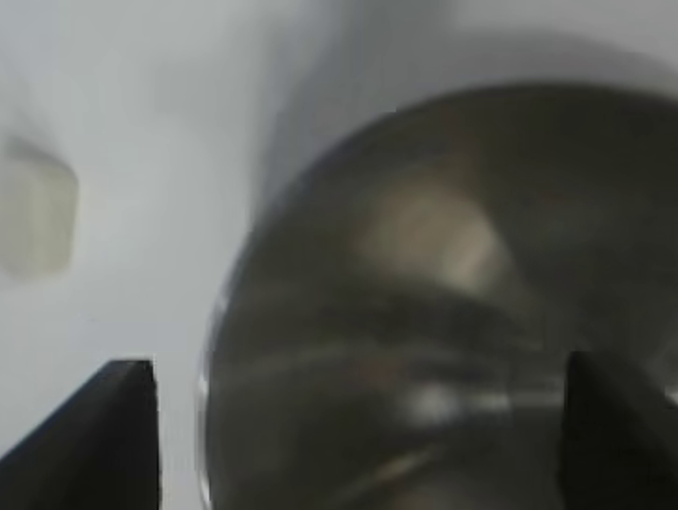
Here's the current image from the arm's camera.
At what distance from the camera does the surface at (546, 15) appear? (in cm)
30.1 centimetres
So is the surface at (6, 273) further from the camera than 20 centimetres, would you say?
yes
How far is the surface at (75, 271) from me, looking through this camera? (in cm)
35.4 centimetres
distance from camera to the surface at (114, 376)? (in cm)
11.4 centimetres
